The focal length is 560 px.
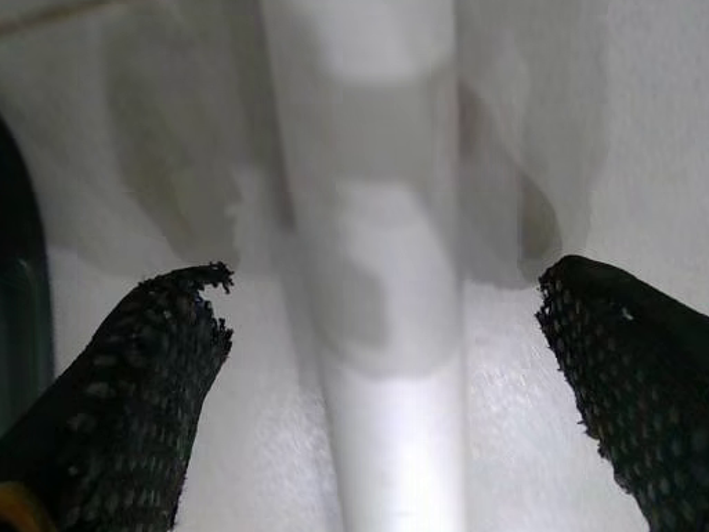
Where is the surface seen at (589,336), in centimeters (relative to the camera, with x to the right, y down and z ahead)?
(3.5, 1.0, 8.4)

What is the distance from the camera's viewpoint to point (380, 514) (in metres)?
0.099

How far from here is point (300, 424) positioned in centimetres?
12.4

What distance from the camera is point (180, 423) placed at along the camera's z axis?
0.079 metres

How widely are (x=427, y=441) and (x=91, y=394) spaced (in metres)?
0.054

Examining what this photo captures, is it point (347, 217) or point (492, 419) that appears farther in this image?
point (492, 419)

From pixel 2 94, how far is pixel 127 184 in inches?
0.99

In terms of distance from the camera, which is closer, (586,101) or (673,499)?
(673,499)

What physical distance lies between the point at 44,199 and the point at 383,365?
6.9 cm

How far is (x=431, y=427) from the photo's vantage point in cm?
9.3

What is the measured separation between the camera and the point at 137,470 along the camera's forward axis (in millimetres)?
66

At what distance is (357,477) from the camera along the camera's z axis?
0.098 meters

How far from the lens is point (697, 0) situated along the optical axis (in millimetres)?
83

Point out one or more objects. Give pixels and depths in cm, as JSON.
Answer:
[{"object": "table leg", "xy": [371, 133], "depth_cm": 7.0}]

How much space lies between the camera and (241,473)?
0.426ft

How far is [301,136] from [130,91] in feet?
0.123

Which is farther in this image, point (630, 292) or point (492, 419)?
point (492, 419)

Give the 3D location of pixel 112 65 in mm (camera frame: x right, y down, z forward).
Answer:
(-40, -33, 91)
